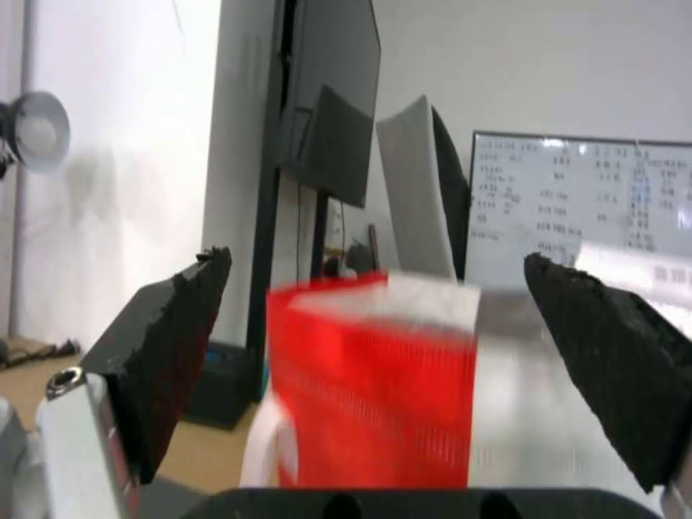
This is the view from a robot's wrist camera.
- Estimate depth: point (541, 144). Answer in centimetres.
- About 241.7 centimetres from the camera.
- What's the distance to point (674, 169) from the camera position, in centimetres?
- The depth is 226.3 centimetres.
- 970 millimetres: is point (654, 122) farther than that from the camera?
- Yes
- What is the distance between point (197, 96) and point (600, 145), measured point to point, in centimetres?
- The distance is about 257.8 centimetres.
